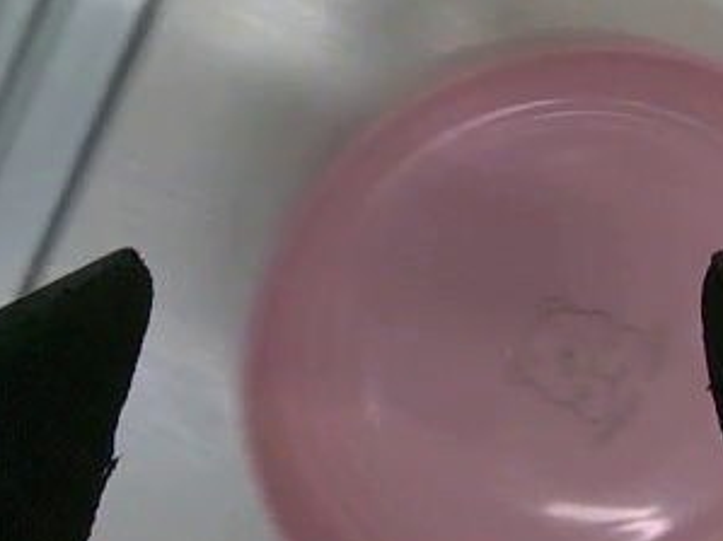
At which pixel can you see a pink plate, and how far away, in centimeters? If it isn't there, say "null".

(579, 365), 29.7 centimeters

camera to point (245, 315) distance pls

29.5 centimeters

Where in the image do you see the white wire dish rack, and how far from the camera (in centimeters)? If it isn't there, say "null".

null

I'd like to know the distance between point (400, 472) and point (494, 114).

11.6 centimeters

